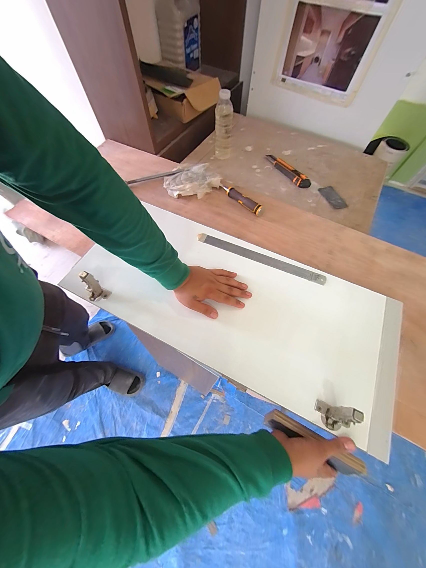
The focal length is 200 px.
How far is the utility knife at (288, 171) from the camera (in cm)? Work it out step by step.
Opposite edges: (265, 156), (309, 187)
Physical span across the view ≈ 19.2 cm
Apparent span = √((309 − 265)² + (187 − 156)²) = 54 px
Distance from the camera = focal length × physical span ÷ apparent span = 200 × 19.2 ÷ 54 = 71.1 cm
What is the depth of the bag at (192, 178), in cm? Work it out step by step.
Opposite edges: (168, 194), (216, 173)
Physical span across the view ≈ 17.2 cm
Apparent span = √((216 − 168)² + (194 − 173)²) = 52 px
Distance from the camera = focal length × physical span ÷ apparent span = 200 × 17.2 ÷ 52 = 66.2 cm
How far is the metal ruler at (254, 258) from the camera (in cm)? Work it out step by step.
Opposite edges: (197, 236), (326, 281)
Physical span across the view ≈ 35.2 cm
Apparent span = √((326 − 197)² + (281 − 236)²) = 137 px
Distance from the camera = focal length × physical span ÷ apparent span = 200 × 35.2 ÷ 137 = 51.4 cm
